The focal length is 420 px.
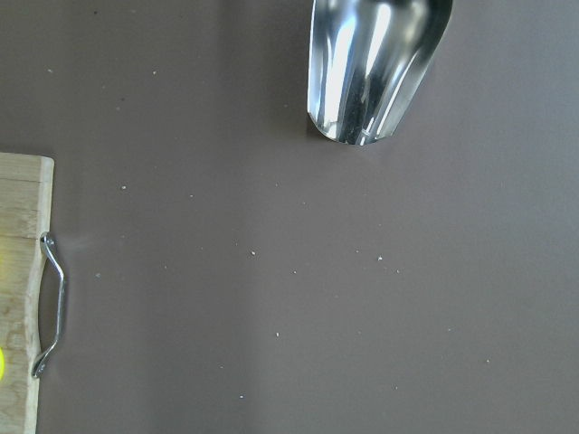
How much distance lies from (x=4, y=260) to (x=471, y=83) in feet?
1.298

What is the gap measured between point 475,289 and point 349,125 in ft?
0.548

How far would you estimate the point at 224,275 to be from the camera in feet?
1.118

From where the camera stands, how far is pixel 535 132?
0.335m

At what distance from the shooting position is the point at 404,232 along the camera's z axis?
1.109 ft

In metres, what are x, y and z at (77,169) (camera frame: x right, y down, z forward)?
(-0.174, -0.038, 0.340)

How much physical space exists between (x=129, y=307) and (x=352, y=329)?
182 mm

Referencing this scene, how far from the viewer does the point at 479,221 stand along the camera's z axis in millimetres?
337

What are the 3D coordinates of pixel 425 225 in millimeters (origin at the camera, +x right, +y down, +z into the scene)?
(109, 8, 338)

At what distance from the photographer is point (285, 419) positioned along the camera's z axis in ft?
1.124

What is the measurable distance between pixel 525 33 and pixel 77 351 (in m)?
0.444

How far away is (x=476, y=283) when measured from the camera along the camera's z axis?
1.109 ft

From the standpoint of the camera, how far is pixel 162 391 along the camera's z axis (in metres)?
0.343

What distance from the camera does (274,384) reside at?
34.2cm

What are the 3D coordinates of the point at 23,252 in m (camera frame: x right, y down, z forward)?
(-0.209, 0.029, 0.327)

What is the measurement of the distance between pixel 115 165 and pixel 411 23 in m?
0.254

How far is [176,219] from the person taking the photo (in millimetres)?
340

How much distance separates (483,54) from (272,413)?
337 mm
